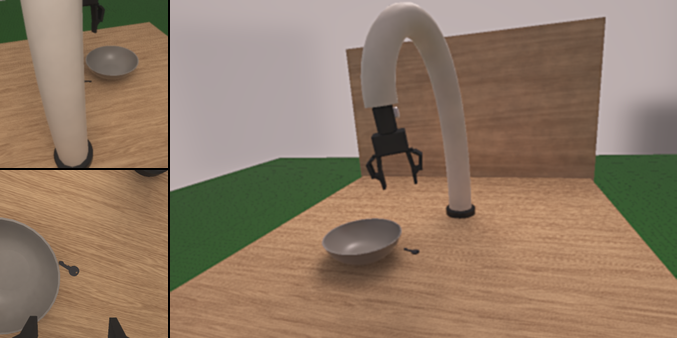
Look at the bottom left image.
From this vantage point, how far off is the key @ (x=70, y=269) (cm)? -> around 31.0 centimeters
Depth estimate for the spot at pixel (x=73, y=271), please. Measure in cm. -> around 31.2 centimeters
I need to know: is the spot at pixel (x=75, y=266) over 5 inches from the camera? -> yes
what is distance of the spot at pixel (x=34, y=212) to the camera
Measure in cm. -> around 28.6 centimeters
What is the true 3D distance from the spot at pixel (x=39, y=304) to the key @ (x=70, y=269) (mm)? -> around 84 millimeters
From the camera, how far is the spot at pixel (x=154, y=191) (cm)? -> around 31.8 centimeters
